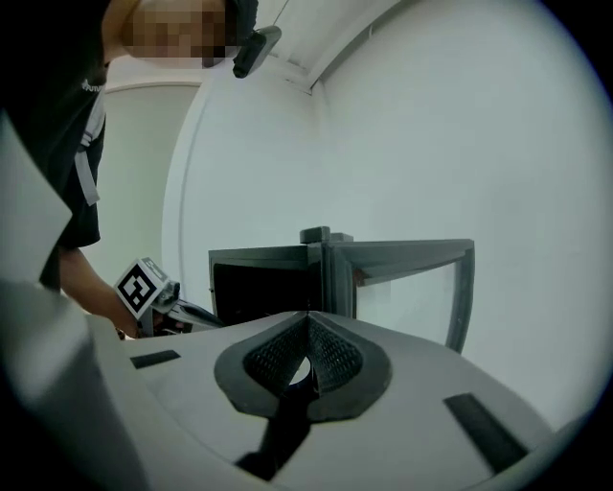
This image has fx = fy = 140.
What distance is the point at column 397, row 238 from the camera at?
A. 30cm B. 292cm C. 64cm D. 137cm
C
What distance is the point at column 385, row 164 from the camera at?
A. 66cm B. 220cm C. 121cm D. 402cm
A
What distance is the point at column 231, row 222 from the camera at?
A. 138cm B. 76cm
B
